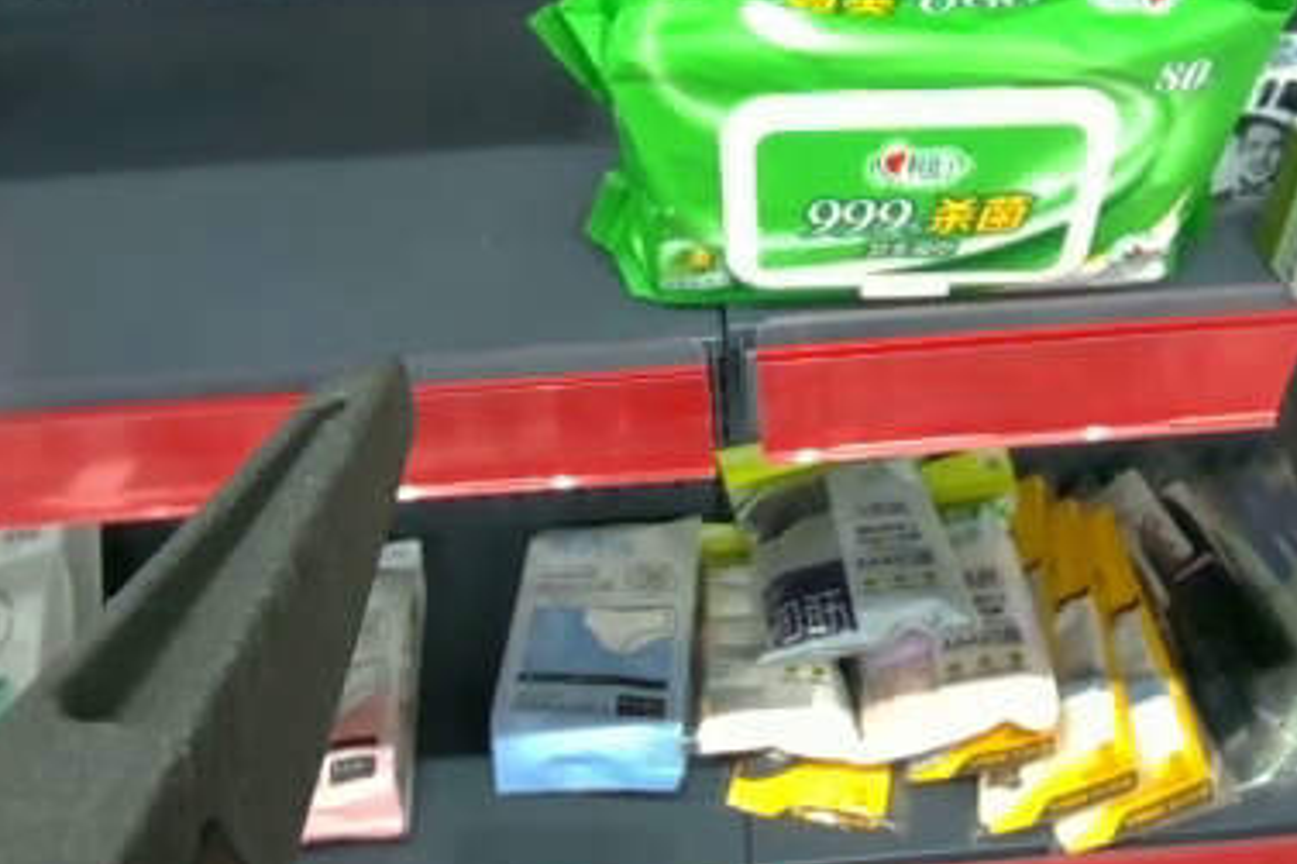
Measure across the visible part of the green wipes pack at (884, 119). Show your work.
Real size ≈ 15.4 cm
Endpoints: (616, 126), (1235, 111)
Apparent size = √((1235 - 616)² + (126 - 111)²) = 619 px
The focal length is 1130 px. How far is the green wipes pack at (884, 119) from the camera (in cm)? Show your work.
Depth = focal length · real size / apparent size = 1130 · 15.4 / 619 = 28.1 cm
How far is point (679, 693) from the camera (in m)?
0.67
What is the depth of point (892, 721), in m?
0.66
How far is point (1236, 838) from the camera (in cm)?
59.8
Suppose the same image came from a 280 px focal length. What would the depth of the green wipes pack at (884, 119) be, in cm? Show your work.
Depth = focal length · real size / apparent size = 280 · 15.4 / 619 = 7.0 cm
